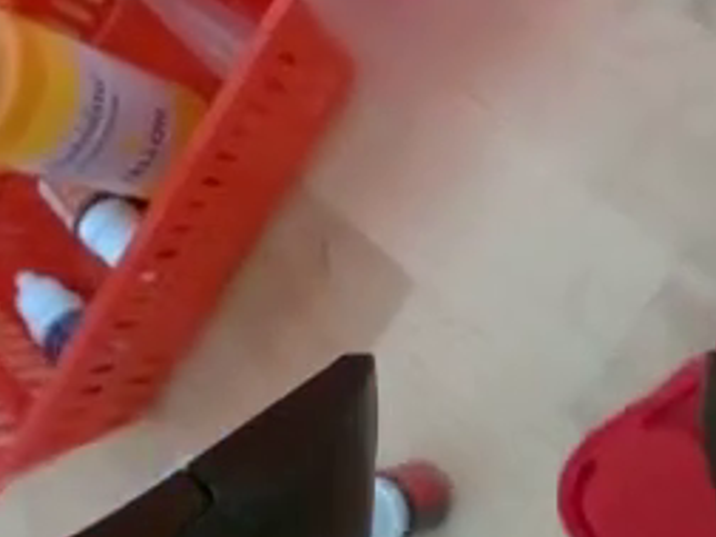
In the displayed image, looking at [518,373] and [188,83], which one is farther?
[188,83]

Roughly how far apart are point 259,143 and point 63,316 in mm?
90

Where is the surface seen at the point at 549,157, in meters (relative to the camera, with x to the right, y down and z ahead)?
(0.049, -0.028, 0.228)

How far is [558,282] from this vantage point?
0.224m

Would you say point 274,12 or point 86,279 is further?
point 86,279

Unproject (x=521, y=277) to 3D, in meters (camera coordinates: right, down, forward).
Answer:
(0.041, 0.002, 0.229)

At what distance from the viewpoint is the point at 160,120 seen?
0.245 m

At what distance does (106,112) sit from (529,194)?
0.105 meters

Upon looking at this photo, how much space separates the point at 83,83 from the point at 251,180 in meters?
0.047

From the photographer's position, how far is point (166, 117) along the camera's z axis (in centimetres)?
24.6

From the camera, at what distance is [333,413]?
0.088 metres

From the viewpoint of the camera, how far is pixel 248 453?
0.262 ft

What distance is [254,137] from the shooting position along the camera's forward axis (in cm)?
22.7

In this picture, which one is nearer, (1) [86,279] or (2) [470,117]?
(2) [470,117]

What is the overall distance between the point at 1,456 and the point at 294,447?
17.2 cm

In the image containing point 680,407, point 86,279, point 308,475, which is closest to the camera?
point 308,475

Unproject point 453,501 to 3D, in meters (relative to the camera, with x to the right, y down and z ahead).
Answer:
(0.024, 0.058, 0.233)

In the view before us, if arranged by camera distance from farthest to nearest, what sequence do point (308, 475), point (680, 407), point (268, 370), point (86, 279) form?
point (86, 279)
point (268, 370)
point (680, 407)
point (308, 475)

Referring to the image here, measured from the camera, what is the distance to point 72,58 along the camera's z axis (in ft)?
0.711

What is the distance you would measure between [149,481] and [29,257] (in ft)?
0.273

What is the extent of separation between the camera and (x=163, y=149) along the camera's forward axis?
0.250 metres

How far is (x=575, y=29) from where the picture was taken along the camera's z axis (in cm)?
22.7

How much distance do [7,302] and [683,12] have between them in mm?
220
